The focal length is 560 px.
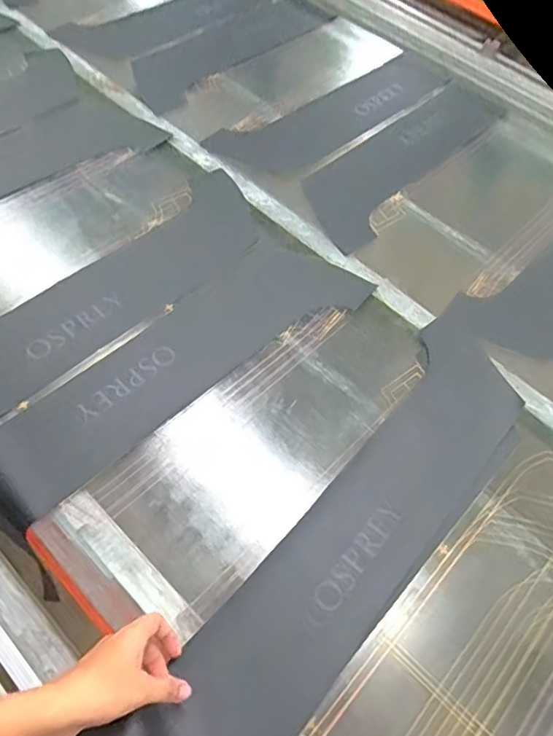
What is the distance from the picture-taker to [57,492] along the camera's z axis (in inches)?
26.96

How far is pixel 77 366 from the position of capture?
2.475 feet

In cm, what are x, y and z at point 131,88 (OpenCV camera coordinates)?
(-27.1, -52.3, 105.5)

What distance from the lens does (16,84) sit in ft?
3.388

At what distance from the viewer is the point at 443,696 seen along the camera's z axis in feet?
1.912

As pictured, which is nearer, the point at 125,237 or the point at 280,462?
the point at 280,462

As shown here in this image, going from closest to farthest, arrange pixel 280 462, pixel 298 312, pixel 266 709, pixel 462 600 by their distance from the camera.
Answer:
pixel 266 709 → pixel 462 600 → pixel 280 462 → pixel 298 312

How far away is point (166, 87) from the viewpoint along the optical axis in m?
1.073

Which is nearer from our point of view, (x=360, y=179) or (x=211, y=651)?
(x=211, y=651)

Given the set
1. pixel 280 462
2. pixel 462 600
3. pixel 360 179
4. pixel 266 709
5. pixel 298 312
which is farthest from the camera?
pixel 360 179

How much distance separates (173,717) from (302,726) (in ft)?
0.416

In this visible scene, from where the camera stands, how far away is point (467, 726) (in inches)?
22.46

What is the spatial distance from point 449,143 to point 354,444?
0.644 m

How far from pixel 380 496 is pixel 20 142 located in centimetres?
82.6

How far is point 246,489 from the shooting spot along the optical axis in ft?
2.260

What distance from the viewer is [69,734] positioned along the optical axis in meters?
0.461

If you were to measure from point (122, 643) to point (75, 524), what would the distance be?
0.187 m

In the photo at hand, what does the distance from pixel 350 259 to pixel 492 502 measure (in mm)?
417

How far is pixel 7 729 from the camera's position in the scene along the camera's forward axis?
0.413 metres

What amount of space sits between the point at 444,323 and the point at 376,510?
31.2cm

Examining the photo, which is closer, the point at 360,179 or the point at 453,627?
the point at 453,627

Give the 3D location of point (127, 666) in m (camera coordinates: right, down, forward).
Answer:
(-0.128, 0.257, 0.485)

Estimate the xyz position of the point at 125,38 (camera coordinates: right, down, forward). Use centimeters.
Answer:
(-29.9, -65.2, 111.3)
